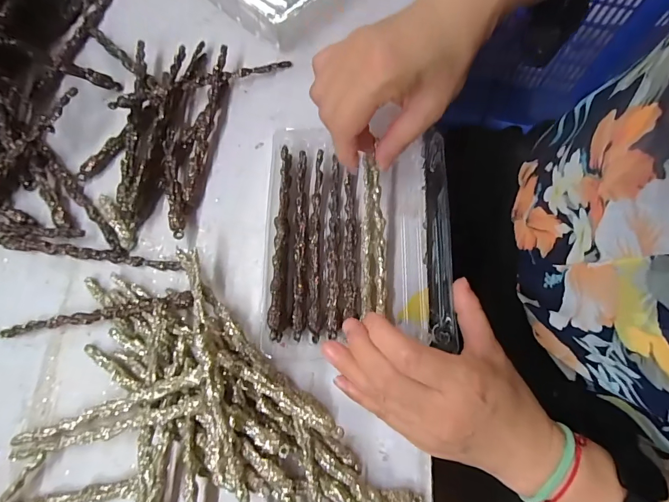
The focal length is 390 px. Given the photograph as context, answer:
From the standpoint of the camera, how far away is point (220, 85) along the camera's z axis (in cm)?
35.2

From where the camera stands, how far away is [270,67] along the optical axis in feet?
1.171

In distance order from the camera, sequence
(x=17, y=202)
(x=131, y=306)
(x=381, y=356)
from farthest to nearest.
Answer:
(x=17, y=202), (x=131, y=306), (x=381, y=356)

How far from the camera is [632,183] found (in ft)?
0.653

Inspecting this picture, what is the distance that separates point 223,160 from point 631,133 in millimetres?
289

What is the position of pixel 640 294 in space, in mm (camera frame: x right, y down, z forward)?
(158, 23, 193)

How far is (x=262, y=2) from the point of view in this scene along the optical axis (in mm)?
371

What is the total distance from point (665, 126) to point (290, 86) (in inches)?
11.07

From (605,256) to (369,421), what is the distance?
19.0cm

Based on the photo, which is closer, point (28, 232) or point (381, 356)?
point (381, 356)

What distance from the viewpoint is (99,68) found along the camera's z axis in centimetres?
36.6

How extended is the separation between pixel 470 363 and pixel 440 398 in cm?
2.9

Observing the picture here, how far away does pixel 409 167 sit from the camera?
33.1 cm

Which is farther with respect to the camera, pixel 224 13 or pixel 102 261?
pixel 224 13

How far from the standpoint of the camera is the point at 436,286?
30.9cm

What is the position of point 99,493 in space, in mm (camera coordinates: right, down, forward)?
(-157, 163, 270)

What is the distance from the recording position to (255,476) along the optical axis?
257 millimetres

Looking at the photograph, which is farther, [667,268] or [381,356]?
[381,356]

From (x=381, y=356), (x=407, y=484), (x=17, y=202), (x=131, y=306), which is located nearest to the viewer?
(x=381, y=356)

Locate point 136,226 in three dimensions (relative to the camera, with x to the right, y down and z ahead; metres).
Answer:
(-0.160, -0.020, 0.325)

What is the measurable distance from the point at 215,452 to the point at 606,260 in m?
0.263

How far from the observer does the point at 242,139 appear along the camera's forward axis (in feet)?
1.135
